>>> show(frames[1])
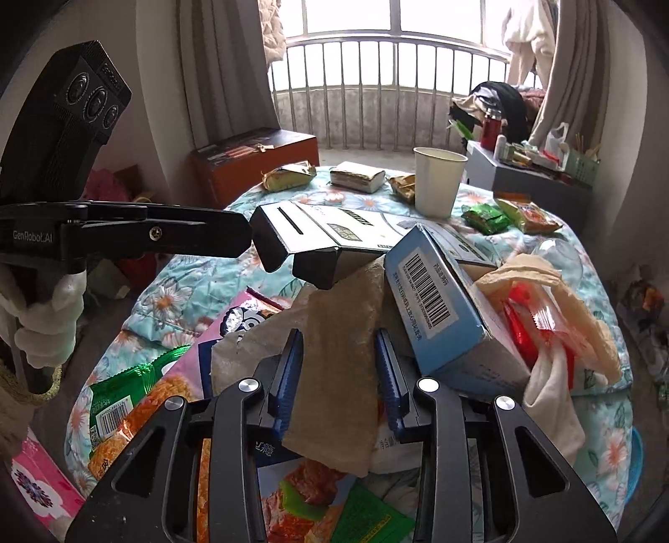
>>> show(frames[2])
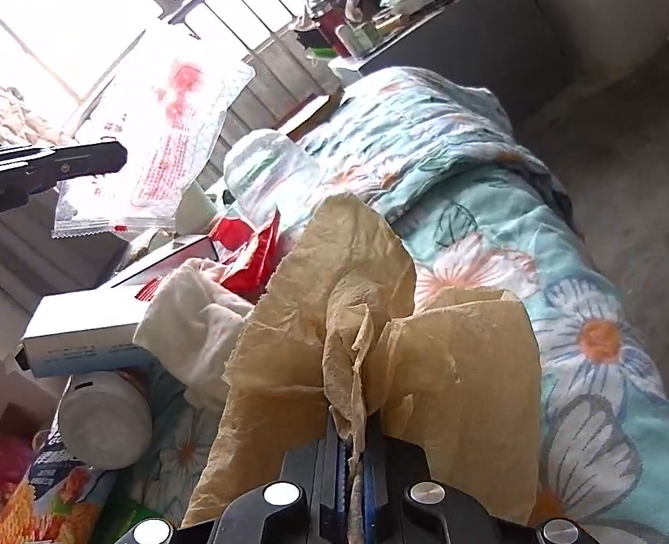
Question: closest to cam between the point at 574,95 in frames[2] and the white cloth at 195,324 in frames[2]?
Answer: The white cloth at 195,324 in frames[2].

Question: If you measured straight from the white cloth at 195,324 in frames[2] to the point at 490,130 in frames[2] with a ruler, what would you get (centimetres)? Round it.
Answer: 22 centimetres.

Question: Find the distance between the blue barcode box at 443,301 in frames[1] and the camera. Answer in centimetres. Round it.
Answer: 9 centimetres.

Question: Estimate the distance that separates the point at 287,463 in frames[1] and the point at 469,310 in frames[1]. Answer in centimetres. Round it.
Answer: 11 centimetres.

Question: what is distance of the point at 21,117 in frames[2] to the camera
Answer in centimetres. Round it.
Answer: 165 centimetres.

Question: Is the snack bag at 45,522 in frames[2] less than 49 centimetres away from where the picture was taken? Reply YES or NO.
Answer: YES.

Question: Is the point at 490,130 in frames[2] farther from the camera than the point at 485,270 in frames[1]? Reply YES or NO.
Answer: YES.

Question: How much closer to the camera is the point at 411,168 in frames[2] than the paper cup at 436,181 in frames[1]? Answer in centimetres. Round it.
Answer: 4 centimetres.

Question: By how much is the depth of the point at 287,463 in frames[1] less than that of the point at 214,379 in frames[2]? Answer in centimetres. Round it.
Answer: 9 centimetres.

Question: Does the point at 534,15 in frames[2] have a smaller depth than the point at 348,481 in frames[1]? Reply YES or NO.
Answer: NO.

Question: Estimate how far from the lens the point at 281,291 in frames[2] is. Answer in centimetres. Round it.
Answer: 12 centimetres.

